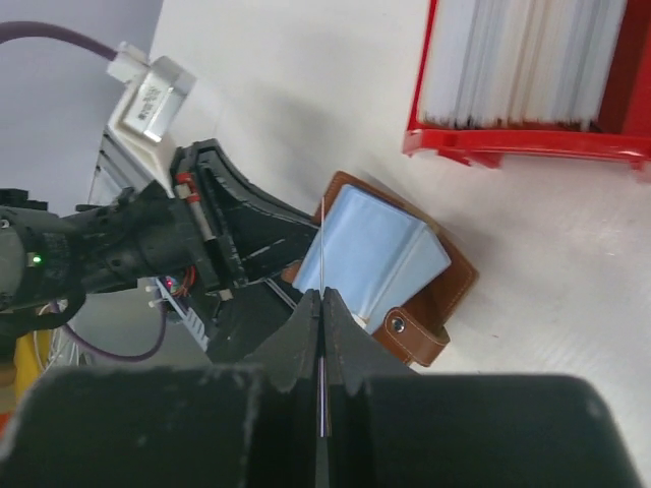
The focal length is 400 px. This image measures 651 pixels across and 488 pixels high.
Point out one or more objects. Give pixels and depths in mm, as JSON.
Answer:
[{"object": "red tray", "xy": [529, 142], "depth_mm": 188}, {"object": "card holder", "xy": [392, 260], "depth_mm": 280}, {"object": "table", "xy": [570, 254], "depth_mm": 247}]

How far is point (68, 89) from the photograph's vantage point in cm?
60.3

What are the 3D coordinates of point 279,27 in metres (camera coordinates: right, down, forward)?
(-0.046, -0.213, 0.395)

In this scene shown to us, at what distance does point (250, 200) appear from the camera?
27.1 centimetres

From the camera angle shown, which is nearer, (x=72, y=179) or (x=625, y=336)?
(x=625, y=336)

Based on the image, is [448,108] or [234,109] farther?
[234,109]

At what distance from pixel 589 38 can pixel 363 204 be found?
0.152m

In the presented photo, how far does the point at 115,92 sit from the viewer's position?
2.114 ft

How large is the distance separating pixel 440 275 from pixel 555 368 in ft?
0.304

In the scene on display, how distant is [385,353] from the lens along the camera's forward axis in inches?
3.42

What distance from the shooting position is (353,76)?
1.123ft

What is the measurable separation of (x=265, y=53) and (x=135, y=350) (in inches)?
17.25

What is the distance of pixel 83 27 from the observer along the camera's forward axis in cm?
57.1

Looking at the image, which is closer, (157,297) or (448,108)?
(448,108)

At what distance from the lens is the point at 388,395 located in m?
0.033

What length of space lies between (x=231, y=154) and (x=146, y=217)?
8.06 inches

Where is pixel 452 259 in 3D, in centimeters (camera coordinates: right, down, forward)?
(8.9, 1.1, 28.5)

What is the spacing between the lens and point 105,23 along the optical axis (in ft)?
1.914
